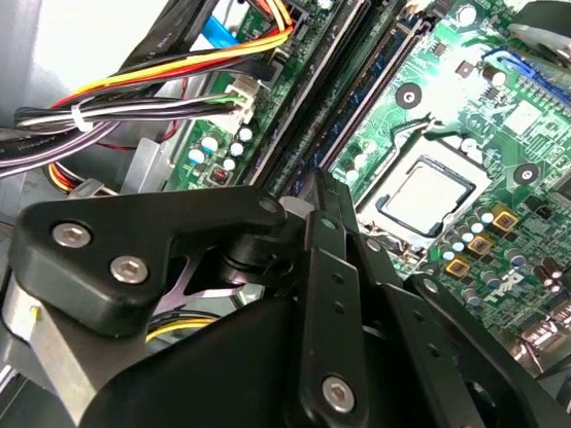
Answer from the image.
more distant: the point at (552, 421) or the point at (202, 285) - the point at (202, 285)
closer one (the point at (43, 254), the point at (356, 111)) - the point at (43, 254)
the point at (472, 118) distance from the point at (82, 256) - 0.179 meters
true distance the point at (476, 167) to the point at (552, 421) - 0.136 meters
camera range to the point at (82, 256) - 0.072 meters
